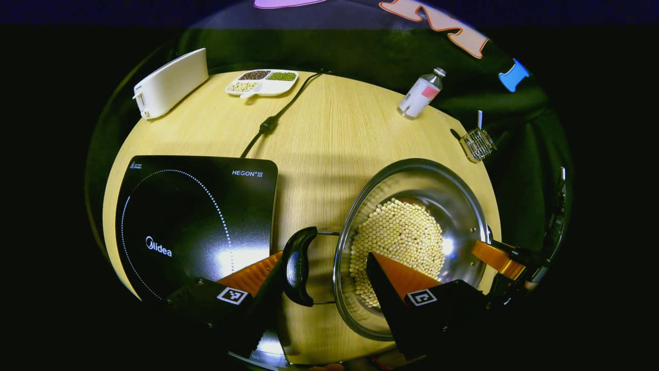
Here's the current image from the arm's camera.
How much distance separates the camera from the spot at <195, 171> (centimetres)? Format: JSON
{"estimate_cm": 13.6}
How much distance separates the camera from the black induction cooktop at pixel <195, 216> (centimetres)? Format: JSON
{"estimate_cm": 11.9}
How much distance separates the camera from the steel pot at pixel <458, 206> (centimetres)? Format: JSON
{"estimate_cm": 20.6}
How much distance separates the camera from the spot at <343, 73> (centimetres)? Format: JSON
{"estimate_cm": 39.7}
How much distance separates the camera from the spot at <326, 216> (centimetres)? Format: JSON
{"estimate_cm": 20.6}
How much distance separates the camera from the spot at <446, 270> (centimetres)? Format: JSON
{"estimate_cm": 18.7}
